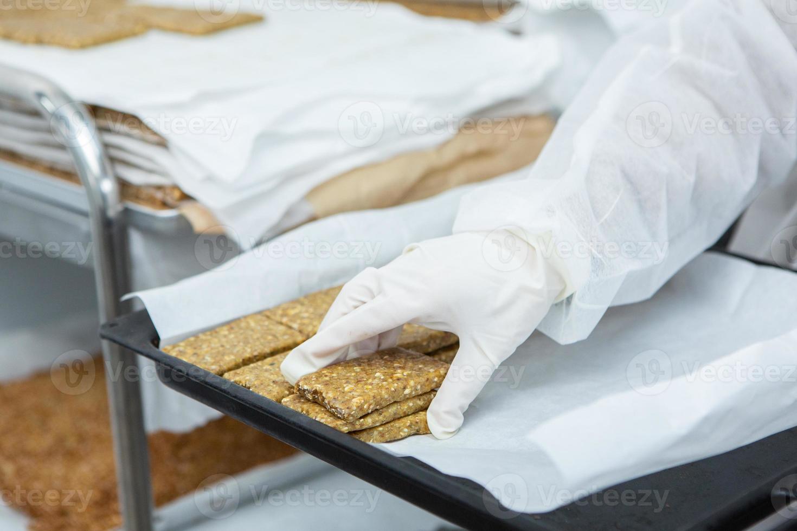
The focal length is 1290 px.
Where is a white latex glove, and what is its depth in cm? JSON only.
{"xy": [446, 302], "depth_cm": 74.0}
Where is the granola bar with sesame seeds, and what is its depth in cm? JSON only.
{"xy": [372, 381], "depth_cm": 74.3}
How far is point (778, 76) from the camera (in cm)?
87.3
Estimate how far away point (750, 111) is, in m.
0.866
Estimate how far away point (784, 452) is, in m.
0.737
